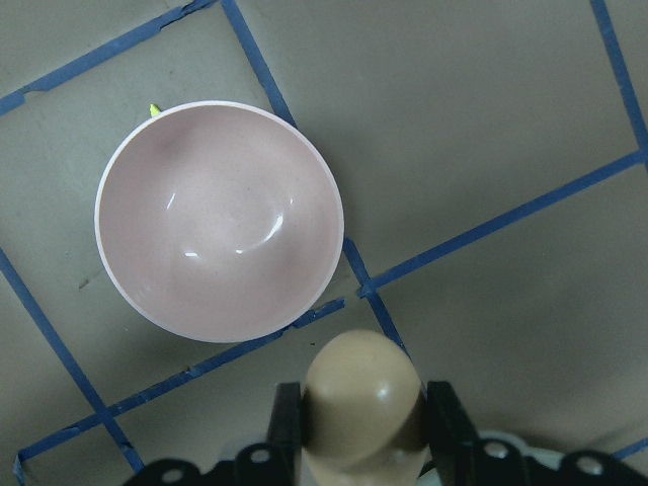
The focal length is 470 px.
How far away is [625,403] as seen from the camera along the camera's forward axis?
1.302ft

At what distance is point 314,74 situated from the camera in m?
0.34

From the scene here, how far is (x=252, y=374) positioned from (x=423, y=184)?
20.1 centimetres

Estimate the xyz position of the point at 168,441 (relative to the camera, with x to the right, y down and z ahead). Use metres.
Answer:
(-0.131, 0.164, 0.383)

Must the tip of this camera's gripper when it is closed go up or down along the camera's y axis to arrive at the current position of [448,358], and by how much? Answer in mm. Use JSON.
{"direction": "down", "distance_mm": 37}

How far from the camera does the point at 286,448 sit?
11.7cm

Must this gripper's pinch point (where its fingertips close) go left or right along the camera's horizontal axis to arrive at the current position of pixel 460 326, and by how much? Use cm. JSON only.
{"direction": "right", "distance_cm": 9.4}

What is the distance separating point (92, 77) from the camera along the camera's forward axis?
0.33 metres

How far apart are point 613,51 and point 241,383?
14.90 inches

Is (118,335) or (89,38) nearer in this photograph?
(89,38)

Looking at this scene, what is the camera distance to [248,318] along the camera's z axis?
0.32 m

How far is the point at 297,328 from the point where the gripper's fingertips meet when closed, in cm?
21.4

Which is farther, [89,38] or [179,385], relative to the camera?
[179,385]

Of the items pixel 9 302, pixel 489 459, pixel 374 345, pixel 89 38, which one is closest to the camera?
pixel 489 459

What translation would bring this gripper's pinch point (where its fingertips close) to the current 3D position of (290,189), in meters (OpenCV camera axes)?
(-0.039, -0.096, 0.174)

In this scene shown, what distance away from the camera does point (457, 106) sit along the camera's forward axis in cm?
34.3

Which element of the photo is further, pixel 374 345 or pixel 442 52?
pixel 442 52

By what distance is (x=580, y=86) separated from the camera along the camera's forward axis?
13.58 inches

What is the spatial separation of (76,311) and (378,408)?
11.84 inches

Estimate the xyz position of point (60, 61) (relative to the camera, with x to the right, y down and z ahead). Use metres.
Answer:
(-0.187, -0.126, 0.325)

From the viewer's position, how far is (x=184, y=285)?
0.33 meters

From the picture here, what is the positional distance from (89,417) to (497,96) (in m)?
0.40

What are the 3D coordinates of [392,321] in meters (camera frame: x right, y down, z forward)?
(0.051, 0.063, 0.373)

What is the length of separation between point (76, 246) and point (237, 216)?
124 mm

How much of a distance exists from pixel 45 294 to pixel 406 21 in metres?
0.34

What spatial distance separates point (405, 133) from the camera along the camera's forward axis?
0.34 m

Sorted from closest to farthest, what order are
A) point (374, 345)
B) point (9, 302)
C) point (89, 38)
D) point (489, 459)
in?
point (489, 459) → point (374, 345) → point (89, 38) → point (9, 302)
